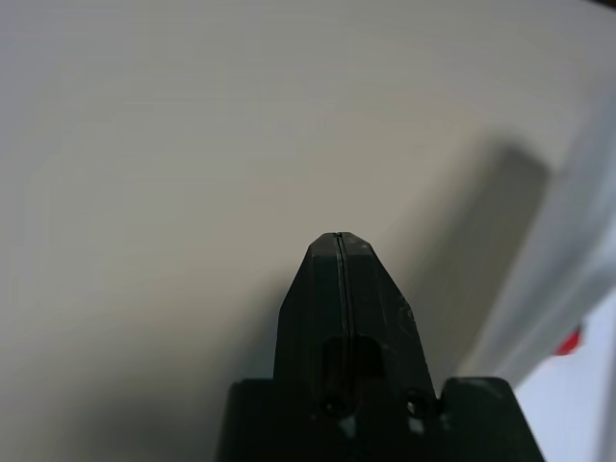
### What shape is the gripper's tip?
Tapered, with a narrow blunt end

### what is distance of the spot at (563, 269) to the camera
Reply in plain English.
The camera is 0.184 m from the spot at (563, 269).

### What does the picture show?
A dark, closed gripper points over a plain pale surface, with a blurry white object and a small patch of red at the right.

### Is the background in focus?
No, it's blurry

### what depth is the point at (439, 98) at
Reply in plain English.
That's 0.274 m.

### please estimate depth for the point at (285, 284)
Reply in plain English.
0.150 m from the camera.

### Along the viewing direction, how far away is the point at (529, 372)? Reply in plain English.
Looks like 0.144 m.

